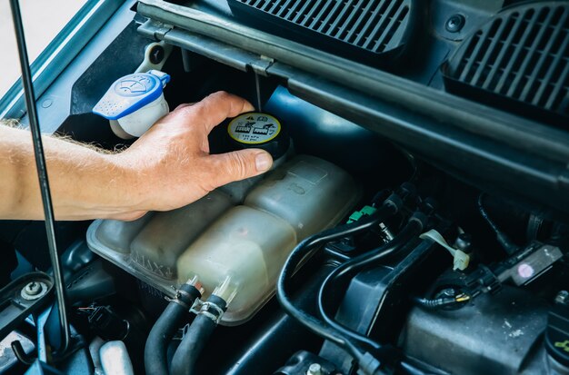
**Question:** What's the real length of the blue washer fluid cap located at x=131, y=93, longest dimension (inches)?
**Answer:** About 3.7 inches.

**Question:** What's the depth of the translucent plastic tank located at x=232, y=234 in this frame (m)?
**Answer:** About 1.007 meters.

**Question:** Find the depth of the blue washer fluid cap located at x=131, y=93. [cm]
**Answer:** About 104.7 centimeters.

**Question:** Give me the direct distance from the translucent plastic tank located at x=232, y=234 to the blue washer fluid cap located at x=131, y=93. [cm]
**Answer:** About 19.9 centimeters.

